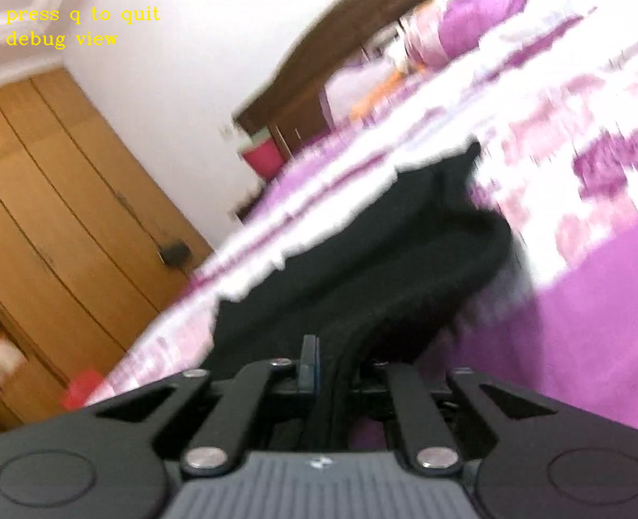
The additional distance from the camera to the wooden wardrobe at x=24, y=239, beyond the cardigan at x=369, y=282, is 1.54 m.
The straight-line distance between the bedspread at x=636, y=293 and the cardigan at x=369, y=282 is 0.24 m.
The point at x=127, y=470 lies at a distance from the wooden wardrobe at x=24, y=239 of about 2.56 m.
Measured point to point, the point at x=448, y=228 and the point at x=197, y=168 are 2.78 m apart.
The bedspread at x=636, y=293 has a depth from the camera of 0.15 m.
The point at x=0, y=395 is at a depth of 1.57 m.
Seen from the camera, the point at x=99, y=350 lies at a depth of 2.05 m.
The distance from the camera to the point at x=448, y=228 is 0.33 m.
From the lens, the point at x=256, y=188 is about 2.51 m away.
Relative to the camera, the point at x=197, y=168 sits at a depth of 2.83 m.
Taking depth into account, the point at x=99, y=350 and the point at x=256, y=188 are 1.43 m apart.
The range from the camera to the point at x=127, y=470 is 0.05 m.
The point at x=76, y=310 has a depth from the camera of 2.04 m.
